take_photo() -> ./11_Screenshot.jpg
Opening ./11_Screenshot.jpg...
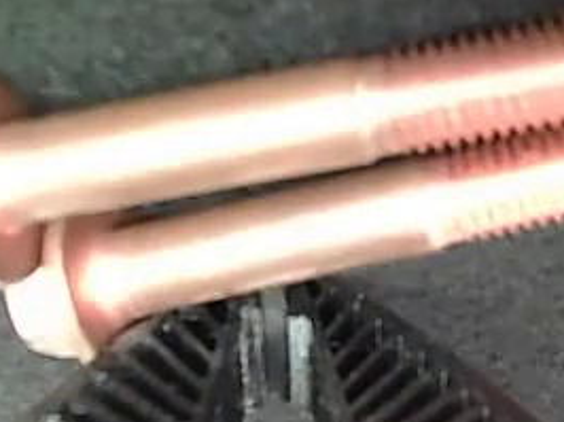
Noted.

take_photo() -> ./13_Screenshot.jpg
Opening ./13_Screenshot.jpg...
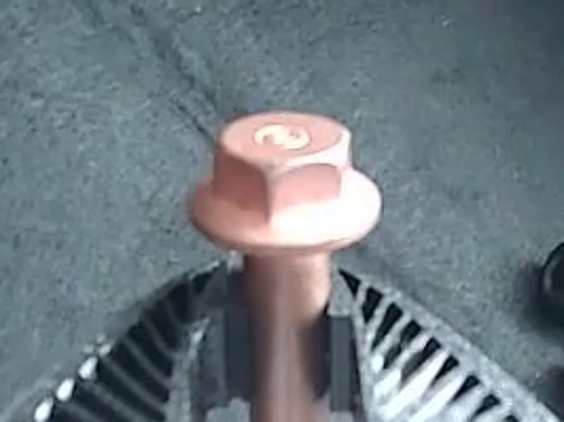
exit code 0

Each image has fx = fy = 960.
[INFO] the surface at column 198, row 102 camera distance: 24.5 centimetres.
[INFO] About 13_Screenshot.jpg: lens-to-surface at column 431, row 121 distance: 27.7 centimetres.
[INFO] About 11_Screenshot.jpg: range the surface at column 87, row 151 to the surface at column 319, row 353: 3.6 centimetres.
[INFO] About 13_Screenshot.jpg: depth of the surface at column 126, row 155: 23.0 centimetres.
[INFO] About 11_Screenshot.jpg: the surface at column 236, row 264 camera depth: 11.3 centimetres.
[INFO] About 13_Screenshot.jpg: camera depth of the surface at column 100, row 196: 22.2 centimetres.
